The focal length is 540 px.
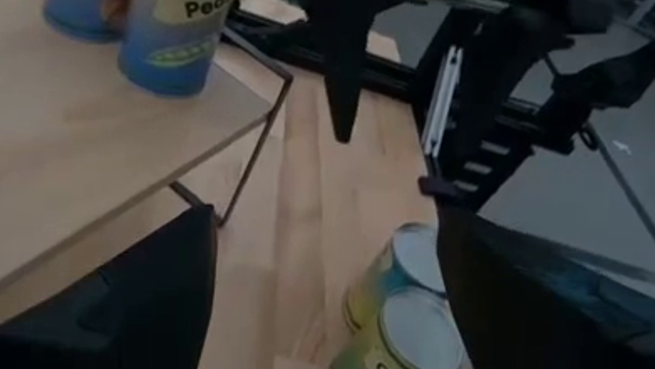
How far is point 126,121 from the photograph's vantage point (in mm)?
346

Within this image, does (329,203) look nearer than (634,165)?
Yes

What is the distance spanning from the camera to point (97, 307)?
64mm

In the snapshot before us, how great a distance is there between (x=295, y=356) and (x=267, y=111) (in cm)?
20.1

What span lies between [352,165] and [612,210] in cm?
237.4

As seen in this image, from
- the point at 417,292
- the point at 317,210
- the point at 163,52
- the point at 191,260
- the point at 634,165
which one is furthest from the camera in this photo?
the point at 634,165

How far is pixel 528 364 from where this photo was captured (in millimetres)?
81

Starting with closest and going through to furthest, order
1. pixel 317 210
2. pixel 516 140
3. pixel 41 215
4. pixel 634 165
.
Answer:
1. pixel 41 215
2. pixel 317 210
3. pixel 516 140
4. pixel 634 165

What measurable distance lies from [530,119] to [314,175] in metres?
0.439

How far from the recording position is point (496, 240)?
92 millimetres

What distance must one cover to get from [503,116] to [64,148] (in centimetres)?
71.1

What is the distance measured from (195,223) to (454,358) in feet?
1.130

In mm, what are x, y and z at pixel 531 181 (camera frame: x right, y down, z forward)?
(924, -15, 2546)

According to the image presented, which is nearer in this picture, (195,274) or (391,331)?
(195,274)

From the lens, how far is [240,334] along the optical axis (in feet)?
1.460

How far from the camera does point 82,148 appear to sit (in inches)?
12.42

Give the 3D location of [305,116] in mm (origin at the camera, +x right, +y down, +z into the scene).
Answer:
(-29, -87, 692)

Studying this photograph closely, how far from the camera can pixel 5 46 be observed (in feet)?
1.138

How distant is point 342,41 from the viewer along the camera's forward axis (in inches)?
10.16

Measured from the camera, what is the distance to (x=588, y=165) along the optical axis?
287.7 cm

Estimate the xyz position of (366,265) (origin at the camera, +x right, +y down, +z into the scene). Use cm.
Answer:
(3.7, 8.1, 55.7)

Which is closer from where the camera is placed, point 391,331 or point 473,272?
point 473,272

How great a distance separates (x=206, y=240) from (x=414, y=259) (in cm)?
36.7
